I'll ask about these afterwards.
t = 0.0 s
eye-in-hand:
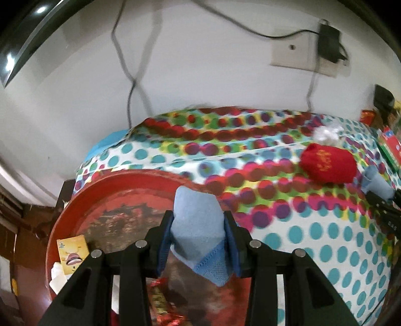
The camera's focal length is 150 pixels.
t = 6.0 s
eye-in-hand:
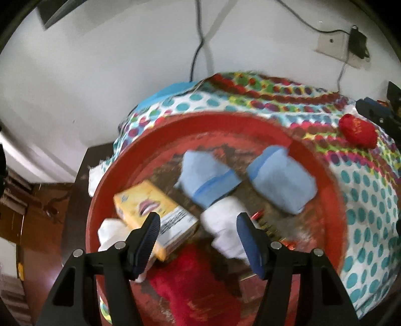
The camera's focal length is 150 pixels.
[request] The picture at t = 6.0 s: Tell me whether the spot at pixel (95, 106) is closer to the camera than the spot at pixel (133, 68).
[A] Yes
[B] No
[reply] [B] No
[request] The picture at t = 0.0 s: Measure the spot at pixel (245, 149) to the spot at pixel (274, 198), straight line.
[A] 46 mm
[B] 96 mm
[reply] [B] 96 mm
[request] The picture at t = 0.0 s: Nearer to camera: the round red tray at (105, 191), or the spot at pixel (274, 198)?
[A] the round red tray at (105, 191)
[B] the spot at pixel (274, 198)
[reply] [B] the spot at pixel (274, 198)
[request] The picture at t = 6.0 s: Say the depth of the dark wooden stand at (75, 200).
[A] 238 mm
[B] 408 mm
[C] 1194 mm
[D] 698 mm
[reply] [B] 408 mm
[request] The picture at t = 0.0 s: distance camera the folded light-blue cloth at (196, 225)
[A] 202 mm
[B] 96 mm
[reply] [B] 96 mm
